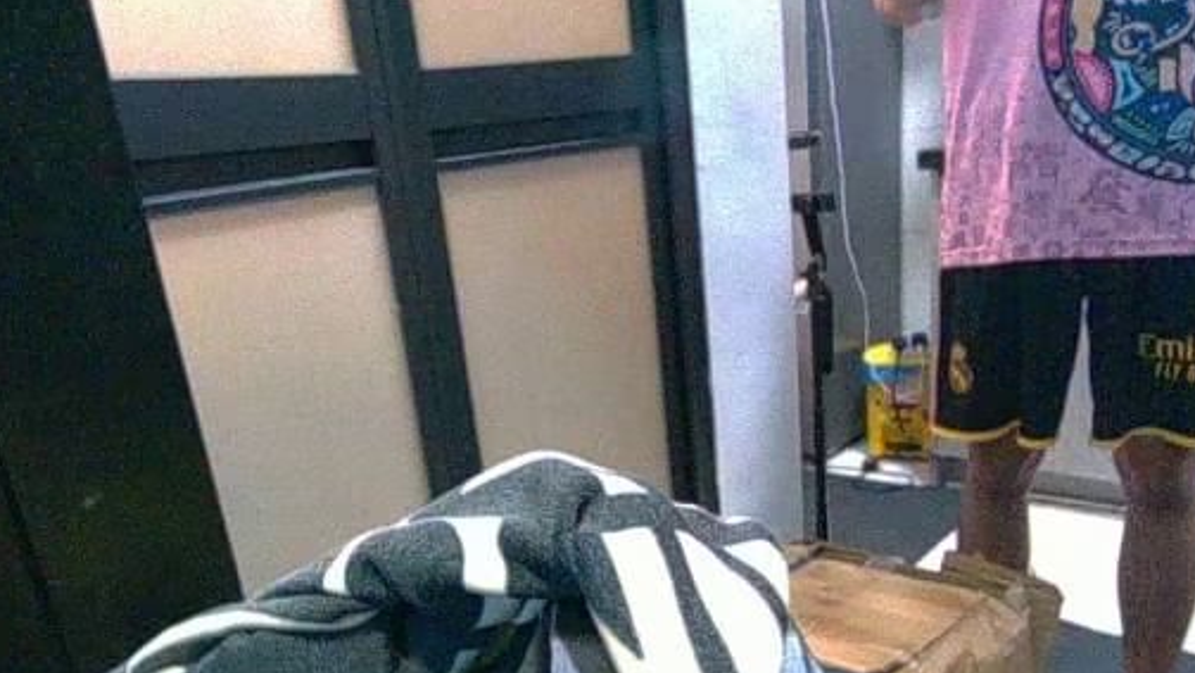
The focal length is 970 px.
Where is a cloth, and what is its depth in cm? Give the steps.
Pixel: (1177, 353)
Edge pixels: (1098, 262), (1100, 442)
Span in pixels = √((1100 - 1098)² + (442 - 262)²) = 180 px
Actual span ≈ 21.9 cm
Distance = focal length × actual span / span in pixels = 970 × 21.9 / 180 = 118.0 cm
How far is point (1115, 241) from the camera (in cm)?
104.9
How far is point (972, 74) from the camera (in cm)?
112.6
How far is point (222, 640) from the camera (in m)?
0.11
